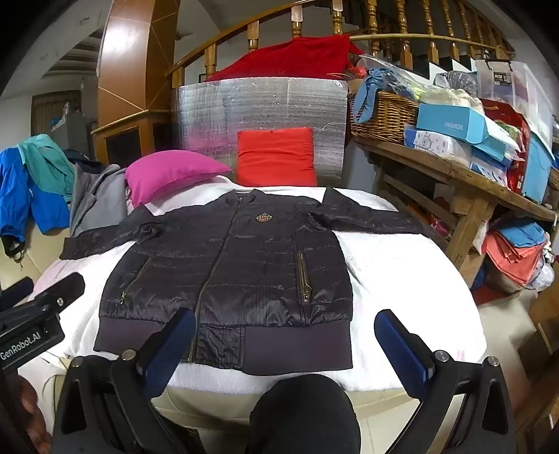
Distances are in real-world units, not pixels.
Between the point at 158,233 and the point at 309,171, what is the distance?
2.510ft

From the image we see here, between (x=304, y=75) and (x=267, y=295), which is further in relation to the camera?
(x=304, y=75)

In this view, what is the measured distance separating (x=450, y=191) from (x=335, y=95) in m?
0.752

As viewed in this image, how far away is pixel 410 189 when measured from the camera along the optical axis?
0.915 meters

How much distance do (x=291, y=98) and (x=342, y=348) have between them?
46.04 inches

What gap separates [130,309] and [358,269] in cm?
44.3

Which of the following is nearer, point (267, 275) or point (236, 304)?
point (236, 304)

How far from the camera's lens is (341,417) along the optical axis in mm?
164

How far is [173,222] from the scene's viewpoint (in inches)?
23.12

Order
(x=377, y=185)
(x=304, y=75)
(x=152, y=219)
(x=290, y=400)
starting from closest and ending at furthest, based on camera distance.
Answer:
(x=290, y=400), (x=152, y=219), (x=304, y=75), (x=377, y=185)

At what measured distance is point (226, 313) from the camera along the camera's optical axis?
11.81 inches

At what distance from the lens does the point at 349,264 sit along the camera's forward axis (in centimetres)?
43.3

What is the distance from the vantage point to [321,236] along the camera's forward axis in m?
0.494

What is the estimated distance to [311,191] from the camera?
2.833ft

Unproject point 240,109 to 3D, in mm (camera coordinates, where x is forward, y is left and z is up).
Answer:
(1006, 234, 759)

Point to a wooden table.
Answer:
(464, 182)

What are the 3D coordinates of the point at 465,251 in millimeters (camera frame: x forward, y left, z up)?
(584, -680, -21)

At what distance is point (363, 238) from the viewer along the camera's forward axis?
1.753 ft
